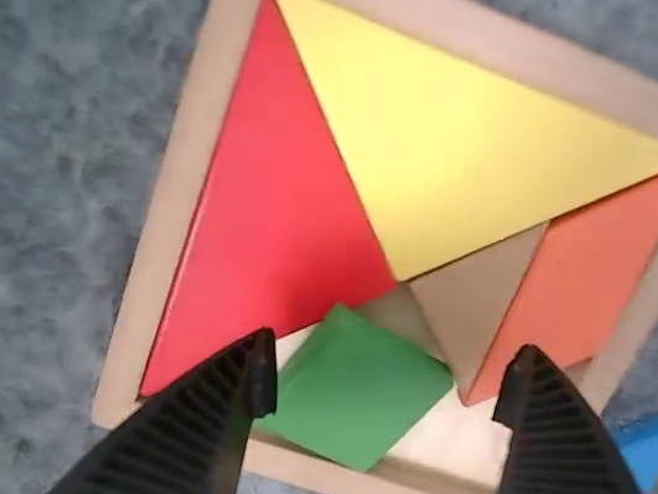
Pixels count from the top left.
Query: The point at [377, 246] and the point at [532, 414]: distance? In millimeters, please.
Result: Approx. 52 mm.
Query: The point at [184, 467] and the point at [528, 188]: distance? In millimeters, please.
Result: Approx. 95 mm.
Query: The point at [103, 465] and the point at [532, 409]: distance? In millimeters, please.
Result: Approx. 73 mm.
Query: Could you check which is nearer to the camera, the point at [103, 465] or the point at [528, 188]?
Result: The point at [103, 465].
Query: Let me know how far beyond the point at [532, 414] the point at [377, 246] sits along the viewing direction. In millimeters, please.
Result: Approx. 36 mm.
Query: From where the camera stands, is the point at [415, 70] or the point at [184, 467] closer?
Result: The point at [184, 467].
